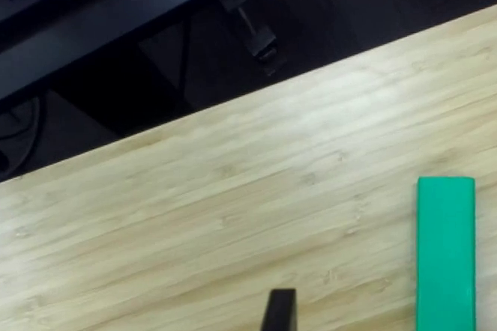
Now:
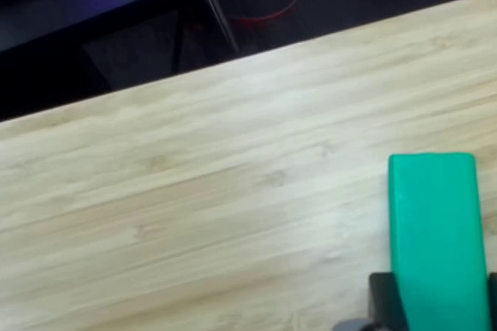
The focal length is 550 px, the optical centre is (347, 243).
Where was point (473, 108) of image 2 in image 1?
[440, 120]
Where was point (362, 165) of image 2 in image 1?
[367, 166]
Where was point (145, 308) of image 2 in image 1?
[236, 271]
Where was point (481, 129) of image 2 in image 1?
[446, 136]
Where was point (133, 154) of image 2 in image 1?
[210, 165]
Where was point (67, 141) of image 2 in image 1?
[162, 157]
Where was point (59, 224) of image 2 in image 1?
[170, 218]
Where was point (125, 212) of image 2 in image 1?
[212, 207]
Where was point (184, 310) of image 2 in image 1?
[261, 271]
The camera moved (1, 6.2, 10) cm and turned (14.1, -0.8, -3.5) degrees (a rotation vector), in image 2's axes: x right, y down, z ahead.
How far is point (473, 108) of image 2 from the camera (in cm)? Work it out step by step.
Match in image 1: (440, 120)
Lens distortion: small
Corrected for the turn = (440, 120) rotated by (-14.1, 0.8, 3.5) degrees = (449, 263)
Parallax in y = 263 - 108 = 155 px
Pixels from centre = 263 - 243 = 20 px
Depth = (focal length * move down - pixels from centre * move ahead) / parallax = (550 * 6.2 - 20 * 10) / 155 = (3410 - 200) / 155 = 3210 / 155 = 20.7 cm
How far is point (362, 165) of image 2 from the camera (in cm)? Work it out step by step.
Match in image 1: (367, 166)
Lens distortion: small
Corrected for the turn = (367, 166) rotated by (-14.1, 0.8, 3.5) degrees = (375, 304)
Parallax in y = 304 - 165 = 139 px
Pixels from centre = 304 - 243 = 61 px
Depth = (focal length * move down - pixels from centre * move ahead) / parallax = (550 * 6.2 - 61 * 10) / 139 = (3410 - 610) / 139 = 2800 / 139 = 20.1 cm
